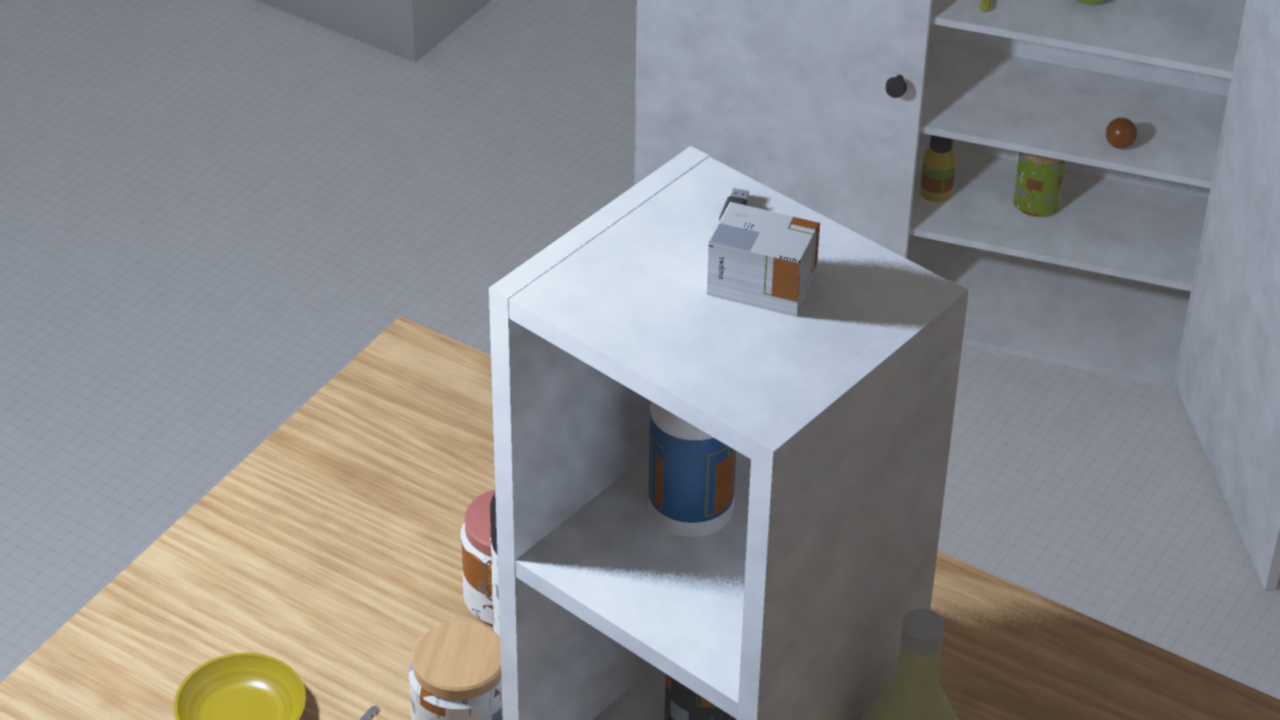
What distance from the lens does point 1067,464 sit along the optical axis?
3494mm

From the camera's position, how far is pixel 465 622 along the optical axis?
2201 millimetres

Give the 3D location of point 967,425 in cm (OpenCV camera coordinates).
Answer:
(42.8, 8.6, 354.8)

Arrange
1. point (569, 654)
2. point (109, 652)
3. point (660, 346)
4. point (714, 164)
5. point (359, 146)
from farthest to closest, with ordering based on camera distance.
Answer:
1. point (359, 146)
2. point (109, 652)
3. point (569, 654)
4. point (714, 164)
5. point (660, 346)

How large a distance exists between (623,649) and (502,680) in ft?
0.459

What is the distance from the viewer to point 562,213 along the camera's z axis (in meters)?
3.874

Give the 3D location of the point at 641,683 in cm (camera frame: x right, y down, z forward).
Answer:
(0.1, 27.1, 227.3)

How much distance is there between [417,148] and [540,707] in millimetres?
1932

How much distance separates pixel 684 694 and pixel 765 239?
1.595 feet

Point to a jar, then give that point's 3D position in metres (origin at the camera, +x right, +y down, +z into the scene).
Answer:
(456, 673), at (-0.146, 0.249, 2.160)

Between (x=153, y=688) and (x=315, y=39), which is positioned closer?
(x=153, y=688)

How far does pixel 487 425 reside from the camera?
2.535 metres

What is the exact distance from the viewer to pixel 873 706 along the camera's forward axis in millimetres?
2007

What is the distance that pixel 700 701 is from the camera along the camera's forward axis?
2.164 metres

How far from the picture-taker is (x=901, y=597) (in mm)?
2022

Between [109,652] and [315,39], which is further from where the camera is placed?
[315,39]

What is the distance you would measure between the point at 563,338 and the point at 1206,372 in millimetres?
1816

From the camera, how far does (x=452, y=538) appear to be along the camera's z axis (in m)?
2.423
